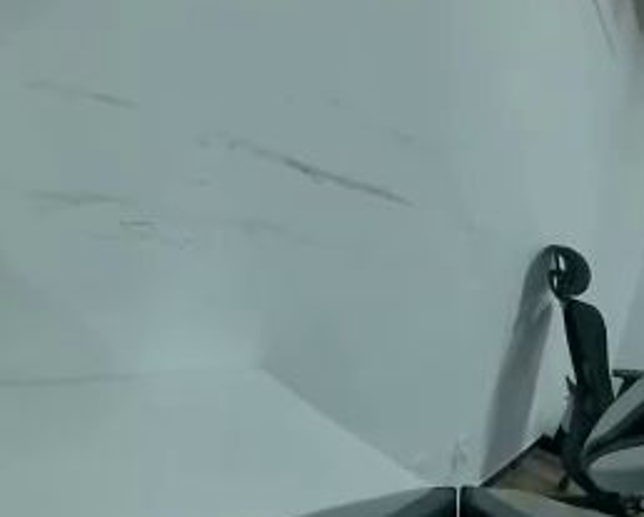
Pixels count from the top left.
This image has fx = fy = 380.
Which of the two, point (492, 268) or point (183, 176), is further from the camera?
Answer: Point (492, 268).
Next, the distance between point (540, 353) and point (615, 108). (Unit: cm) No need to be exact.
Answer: Approx. 154cm.
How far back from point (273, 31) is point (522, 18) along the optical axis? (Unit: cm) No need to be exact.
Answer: Approx. 41cm.
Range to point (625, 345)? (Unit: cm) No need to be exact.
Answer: Approx. 180cm.
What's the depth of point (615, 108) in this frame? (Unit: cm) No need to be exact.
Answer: Approx. 171cm.
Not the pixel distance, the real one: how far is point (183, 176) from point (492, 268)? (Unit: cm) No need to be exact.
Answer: Approx. 95cm.
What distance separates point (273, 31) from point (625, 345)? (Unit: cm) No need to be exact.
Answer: Approx. 247cm.
